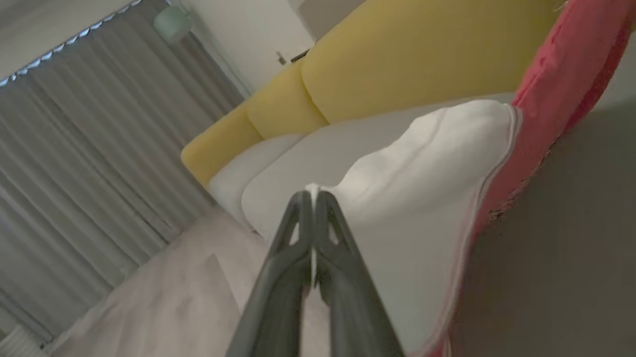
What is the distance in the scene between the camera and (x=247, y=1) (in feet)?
6.714

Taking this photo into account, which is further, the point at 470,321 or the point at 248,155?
the point at 248,155

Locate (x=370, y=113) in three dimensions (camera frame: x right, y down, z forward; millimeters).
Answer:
(204, -252, 1289)

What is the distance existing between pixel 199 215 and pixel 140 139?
948mm

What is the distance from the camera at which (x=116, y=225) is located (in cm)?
311.1

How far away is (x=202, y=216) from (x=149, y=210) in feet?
1.660

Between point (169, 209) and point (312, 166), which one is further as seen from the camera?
point (169, 209)

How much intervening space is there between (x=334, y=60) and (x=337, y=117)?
31.3 cm

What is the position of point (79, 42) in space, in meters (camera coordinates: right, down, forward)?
(-2.188, -1.252, 2.921)

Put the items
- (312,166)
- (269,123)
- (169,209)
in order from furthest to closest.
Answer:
1. (169,209)
2. (269,123)
3. (312,166)

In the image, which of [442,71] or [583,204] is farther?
[442,71]

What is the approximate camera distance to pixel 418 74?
959mm

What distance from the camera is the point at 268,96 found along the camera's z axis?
2028mm

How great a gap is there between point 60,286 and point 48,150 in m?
1.253

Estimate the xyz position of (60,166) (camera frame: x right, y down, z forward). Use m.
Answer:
(-2.334, -0.112, 2.913)

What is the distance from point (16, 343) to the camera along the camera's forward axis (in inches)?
88.10

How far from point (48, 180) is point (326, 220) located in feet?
12.129

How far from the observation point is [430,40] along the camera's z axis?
84.9 cm

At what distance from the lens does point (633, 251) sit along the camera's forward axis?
24.3 centimetres

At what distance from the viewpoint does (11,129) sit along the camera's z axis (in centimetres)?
275.0

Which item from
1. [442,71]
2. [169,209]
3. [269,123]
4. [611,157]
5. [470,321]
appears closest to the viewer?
[470,321]

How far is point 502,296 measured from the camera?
0.288 meters

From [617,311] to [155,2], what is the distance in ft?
12.770
